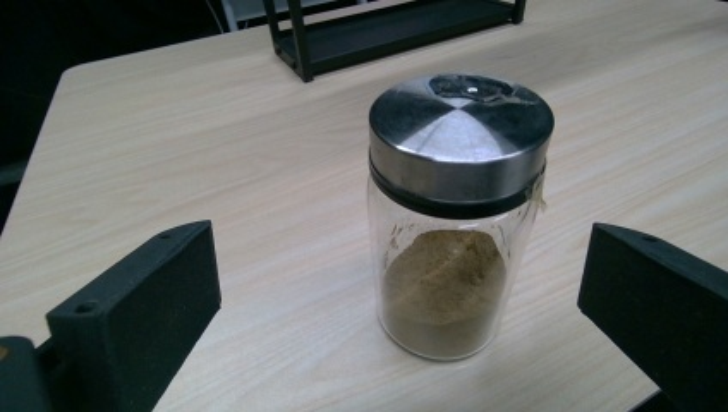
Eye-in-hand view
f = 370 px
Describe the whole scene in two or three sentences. A clear jar with a shiny metal lid stands on a light wood-look table, partly filled with brown powder. Two dark gripper jaws reach in from the left and right edges of the photo. Behind the jar, part of a black framed stand is visible near the top.
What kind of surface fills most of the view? It is a pale tabletop with a light wood-grain finish.
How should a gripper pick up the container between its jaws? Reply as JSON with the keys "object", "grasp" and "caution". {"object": "glass jar of brown powder", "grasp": "close the jaws gently on opposite sides of the body and keep it upright", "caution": "the glass can break and the powder may spill if it is tipped"}
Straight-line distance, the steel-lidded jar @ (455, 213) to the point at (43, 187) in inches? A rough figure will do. Roughly 12 inches in a straight line.
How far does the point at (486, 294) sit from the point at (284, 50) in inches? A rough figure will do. Looks like 14 inches.
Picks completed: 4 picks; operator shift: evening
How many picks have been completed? 4 picks
